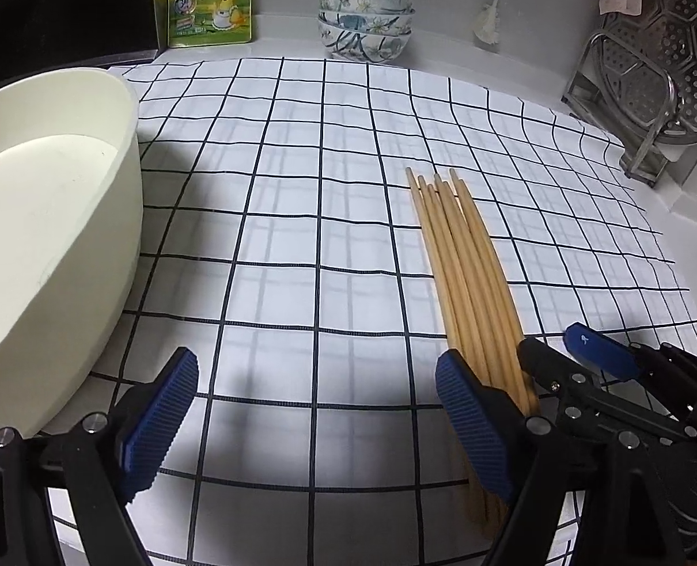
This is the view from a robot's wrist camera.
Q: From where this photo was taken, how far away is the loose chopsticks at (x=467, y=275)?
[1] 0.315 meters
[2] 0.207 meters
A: [2] 0.207 meters
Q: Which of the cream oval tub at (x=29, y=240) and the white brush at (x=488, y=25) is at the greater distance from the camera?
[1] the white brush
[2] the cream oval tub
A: [1] the white brush
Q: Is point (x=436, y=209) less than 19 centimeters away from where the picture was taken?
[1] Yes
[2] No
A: [2] No
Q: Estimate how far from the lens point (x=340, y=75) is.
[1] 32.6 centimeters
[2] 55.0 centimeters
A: [1] 32.6 centimeters
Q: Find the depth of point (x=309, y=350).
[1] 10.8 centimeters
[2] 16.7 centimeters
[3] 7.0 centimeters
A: [2] 16.7 centimeters
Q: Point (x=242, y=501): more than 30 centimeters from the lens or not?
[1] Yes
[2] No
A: [2] No
